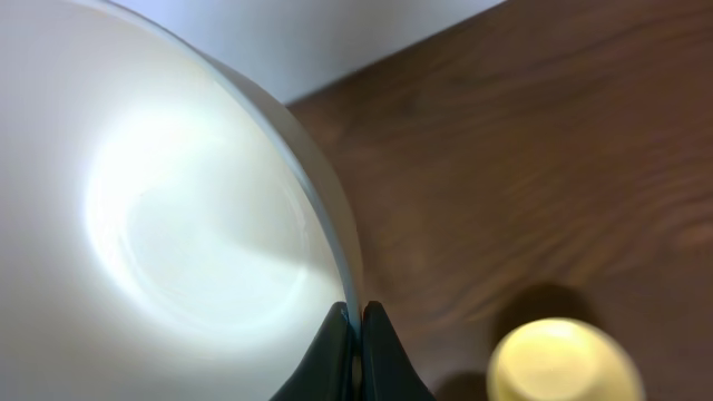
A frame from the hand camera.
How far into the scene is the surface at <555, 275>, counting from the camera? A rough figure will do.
Approx. 15in
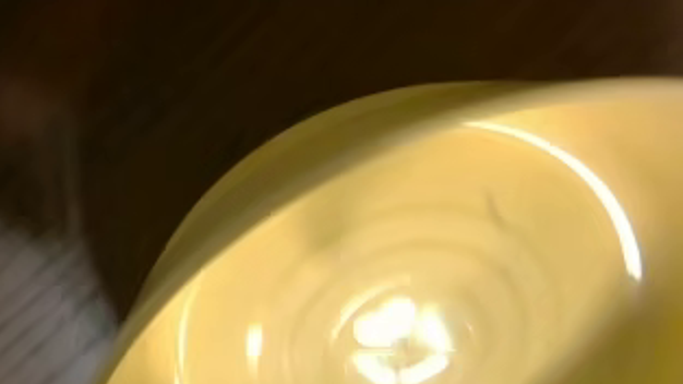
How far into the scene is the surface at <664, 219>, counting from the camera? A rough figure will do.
Approx. 5in
